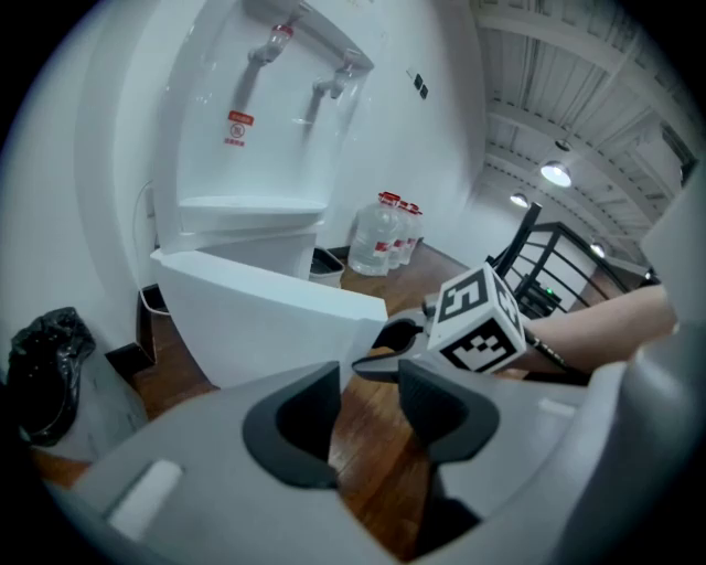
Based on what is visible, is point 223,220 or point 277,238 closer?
point 223,220

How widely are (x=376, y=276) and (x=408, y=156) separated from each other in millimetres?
961

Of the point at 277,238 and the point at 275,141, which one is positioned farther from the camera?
the point at 277,238

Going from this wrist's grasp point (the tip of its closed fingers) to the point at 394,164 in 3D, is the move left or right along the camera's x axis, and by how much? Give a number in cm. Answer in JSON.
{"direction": "right", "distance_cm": 25.7}

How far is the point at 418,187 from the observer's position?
1.438 meters

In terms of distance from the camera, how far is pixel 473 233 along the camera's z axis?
3.773m

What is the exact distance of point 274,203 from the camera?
8.07 inches

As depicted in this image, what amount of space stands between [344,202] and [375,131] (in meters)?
0.446

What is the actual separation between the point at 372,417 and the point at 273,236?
500 millimetres

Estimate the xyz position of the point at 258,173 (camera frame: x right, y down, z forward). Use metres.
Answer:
(-0.140, -0.152, 0.194)

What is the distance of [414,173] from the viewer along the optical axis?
1.255 metres

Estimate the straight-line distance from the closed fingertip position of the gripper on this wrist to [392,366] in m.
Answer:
0.084

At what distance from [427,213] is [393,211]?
1.326 m

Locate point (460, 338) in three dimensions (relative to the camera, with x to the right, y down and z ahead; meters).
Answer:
(0.079, 0.045, 0.110)

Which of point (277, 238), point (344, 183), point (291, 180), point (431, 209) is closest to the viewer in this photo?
point (291, 180)

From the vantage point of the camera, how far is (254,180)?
0.638 ft

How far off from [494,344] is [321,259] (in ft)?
2.336

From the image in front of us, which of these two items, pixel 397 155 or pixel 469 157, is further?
pixel 469 157

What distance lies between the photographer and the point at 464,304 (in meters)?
0.124

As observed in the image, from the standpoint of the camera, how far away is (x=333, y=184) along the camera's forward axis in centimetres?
28.6

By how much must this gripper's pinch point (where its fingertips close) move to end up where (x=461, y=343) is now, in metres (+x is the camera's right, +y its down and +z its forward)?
(0.074, -0.003, 0.002)

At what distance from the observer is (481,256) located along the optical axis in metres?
3.771

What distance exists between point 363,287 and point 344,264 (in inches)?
9.33

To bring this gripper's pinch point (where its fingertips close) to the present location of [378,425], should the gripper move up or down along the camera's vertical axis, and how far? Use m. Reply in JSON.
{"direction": "down", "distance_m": 0.344}

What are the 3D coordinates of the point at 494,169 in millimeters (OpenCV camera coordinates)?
(3702, -2960, 3172)

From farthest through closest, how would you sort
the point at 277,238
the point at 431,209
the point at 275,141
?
1. the point at 431,209
2. the point at 277,238
3. the point at 275,141

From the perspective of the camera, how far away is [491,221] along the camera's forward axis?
350.8 cm
